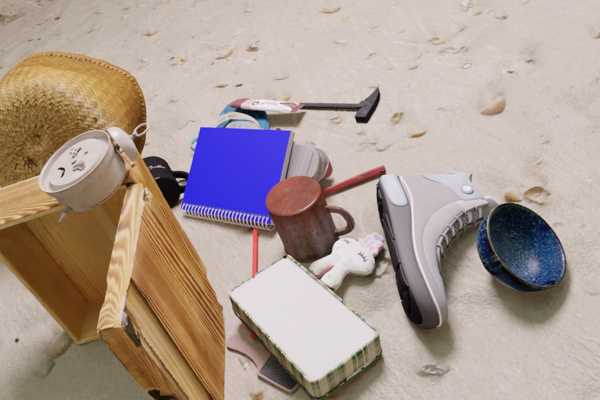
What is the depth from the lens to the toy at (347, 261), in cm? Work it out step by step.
Edge pixels: (311, 271), (384, 238)
Actual size across the line of sight ~ 11.6 cm
Size in pixels = sqrt((384 - 311)**2 + (271 - 238)**2) = 80 px
Focal length ~ 580 px
Distance = focal length * actual size / size in pixels = 580 * 11.6 / 80 = 84.1 cm
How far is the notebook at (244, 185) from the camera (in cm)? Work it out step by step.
Edge pixels: (246, 128), (226, 223)
Actual size across the line of sight ~ 17.2 cm
Size in pixels = sqrt((246 - 226)**2 + (223 - 128)**2) = 97 px
Distance = focal length * actual size / size in pixels = 580 * 17.2 / 97 = 102.8 cm
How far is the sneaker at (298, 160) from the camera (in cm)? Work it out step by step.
Edge pixels: (224, 125), (331, 166)
Actual size across the line of sight ~ 20.8 cm
Size in pixels = sqrt((331 - 224)**2 + (166 - 125)**2) = 115 px
Distance = focal length * actual size / size in pixels = 580 * 20.8 / 115 = 104.9 cm
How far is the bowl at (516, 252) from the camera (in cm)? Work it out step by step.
Edge pixels: (476, 248), (563, 248)
Actual size across the line of sight ~ 10.9 cm
Size in pixels = 563 - 476 = 87 px
Distance = focal length * actual size / size in pixels = 580 * 10.9 / 87 = 72.7 cm
